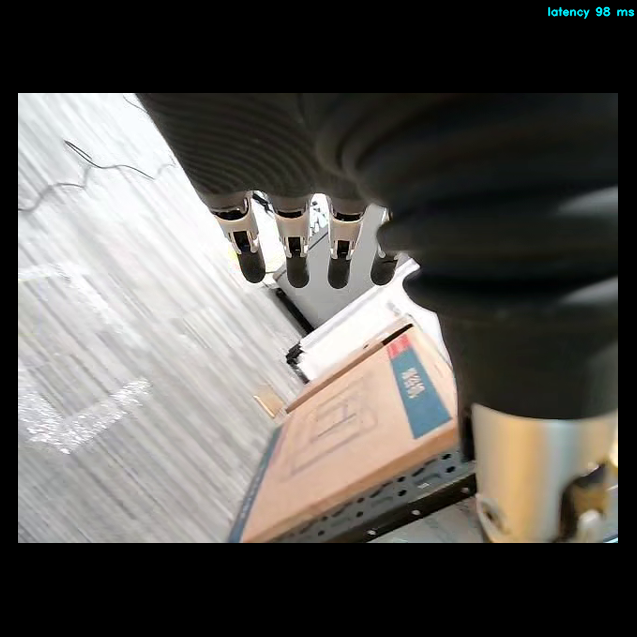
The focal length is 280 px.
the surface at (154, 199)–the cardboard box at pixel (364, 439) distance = 52.7 in
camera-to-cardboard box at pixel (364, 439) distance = 22.9 in
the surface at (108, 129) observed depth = 49.6 in
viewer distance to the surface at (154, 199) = 49.6 in
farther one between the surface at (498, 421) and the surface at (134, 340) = the surface at (134, 340)
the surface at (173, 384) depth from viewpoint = 31.8 in
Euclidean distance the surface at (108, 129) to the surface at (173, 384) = 49.5 in
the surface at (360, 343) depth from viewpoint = 41.8 in
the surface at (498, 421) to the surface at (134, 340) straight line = 36.6 in
